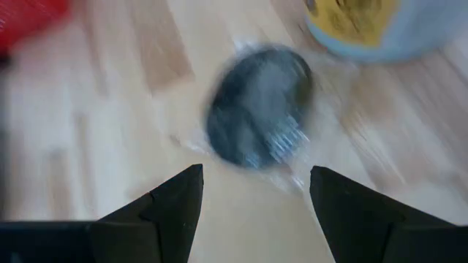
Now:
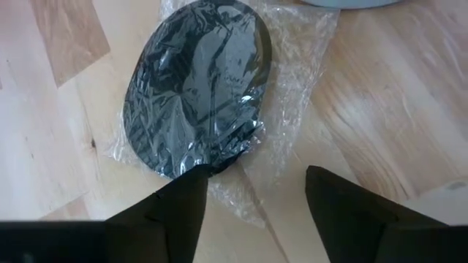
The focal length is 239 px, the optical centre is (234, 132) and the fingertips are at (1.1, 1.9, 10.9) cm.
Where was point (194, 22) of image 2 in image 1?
[259, 62]
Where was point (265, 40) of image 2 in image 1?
[309, 78]
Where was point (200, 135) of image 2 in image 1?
[259, 138]
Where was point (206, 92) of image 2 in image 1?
[265, 109]
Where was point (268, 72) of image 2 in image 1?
[311, 100]
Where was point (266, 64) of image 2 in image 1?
[310, 94]
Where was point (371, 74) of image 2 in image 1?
[381, 106]
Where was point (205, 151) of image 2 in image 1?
[261, 150]
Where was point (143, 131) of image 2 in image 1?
[218, 133]
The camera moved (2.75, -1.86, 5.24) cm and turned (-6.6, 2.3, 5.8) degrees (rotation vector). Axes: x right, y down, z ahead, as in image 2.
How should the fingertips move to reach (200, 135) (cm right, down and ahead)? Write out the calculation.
Same point in image 1: (259, 138)
Lens distortion: small
Corrected for the turn = (259, 138) rotated by (6.6, -2.3, -5.8) degrees = (249, 108)
Parallax in x = 249 - 200 = 49 px
Pixels from centre = 249 - 234 = 15 px
Depth = (focal length * move right - pixels from centre * move ahead) / parallax = (239 * 2.75 - 15 * 5.24) / 49 = (657.25 - 78.6) / 49 = 578.65 / 49 = 11.8 cm
Right of the camera = (x - centre x) * depth / focal length = (200 - 234) * 11.8 / 239 = -1.7 cm
Down from the camera = (y - centre y) * depth / focal length = (135 - 132) * 11.8 / 239 = 0.1 cm
Offset = (right, down, depth) - fingertips = (-1.7, 0.1, 11.8) - (1.1, 1.9, 10.9) = (-2.8, -1.8, 0.9) cm
Is that point where the fingertips would close? maybe
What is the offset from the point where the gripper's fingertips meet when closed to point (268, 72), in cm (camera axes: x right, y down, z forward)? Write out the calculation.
Same point in image 1: (311, 100)
Lens distortion: small
Corrected for the turn = (311, 100) rotated by (6.6, -2.3, -5.8) degrees = (297, 65)
Parallax in x = 297 - 268 = 29 px
Pixels from centre = 297 - 234 = 63 px
Depth = (focal length * move right - pixels from centre * move ahead) / parallax = (239 * 2.75 - 63 * 5.24) / 29 = (657.25 - 330.12) / 29 = 327.13 / 29 = 11.3 cm
Right of the camera = (x - centre x) * depth / focal length = (268 - 234) * 11.3 / 239 = 1.6 cm
Down from the camera = (y - centre y) * depth / focal length = (72 - 132) * 11.3 / 239 = -2.8 cm
Offset = (right, down, depth) - fingertips = (1.6, -2.8, 11.3) - (1.1, 1.9, 10.9) = (0.5, -4.7, 0.4) cm
Is that point where the fingertips would close? no
